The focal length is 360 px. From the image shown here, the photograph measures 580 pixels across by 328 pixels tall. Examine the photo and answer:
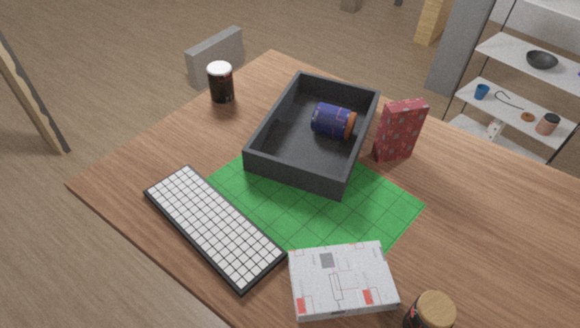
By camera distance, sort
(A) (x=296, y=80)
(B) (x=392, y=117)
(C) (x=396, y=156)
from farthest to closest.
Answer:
(A) (x=296, y=80) > (C) (x=396, y=156) > (B) (x=392, y=117)

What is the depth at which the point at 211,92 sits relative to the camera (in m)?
1.088

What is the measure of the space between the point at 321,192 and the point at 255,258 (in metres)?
0.230

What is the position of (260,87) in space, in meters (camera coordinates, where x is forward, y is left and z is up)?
(1.175, 0.094, 0.247)

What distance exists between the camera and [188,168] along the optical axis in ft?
2.979

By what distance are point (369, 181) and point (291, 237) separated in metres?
0.259

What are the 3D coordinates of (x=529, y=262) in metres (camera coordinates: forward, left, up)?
(0.779, -0.515, -0.212)

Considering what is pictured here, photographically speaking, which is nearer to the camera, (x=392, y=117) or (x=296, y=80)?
(x=392, y=117)

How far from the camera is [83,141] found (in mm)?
2304

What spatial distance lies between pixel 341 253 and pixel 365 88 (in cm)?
53.0

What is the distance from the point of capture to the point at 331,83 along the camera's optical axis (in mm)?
1089

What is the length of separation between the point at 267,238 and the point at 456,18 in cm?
225.5

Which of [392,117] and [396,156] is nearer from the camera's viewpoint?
[392,117]

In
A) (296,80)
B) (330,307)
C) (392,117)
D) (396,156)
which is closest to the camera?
(330,307)

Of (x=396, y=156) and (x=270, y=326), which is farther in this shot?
(x=396, y=156)

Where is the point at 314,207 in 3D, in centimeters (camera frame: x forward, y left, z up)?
(85.9, -5.8, -10.3)

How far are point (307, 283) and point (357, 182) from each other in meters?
0.318

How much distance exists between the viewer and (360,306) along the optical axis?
2.193 ft

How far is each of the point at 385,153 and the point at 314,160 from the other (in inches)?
7.22

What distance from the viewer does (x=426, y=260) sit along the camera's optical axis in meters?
0.775

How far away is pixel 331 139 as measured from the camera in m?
1.017

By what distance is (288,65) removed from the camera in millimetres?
1267

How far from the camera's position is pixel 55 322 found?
156.1cm
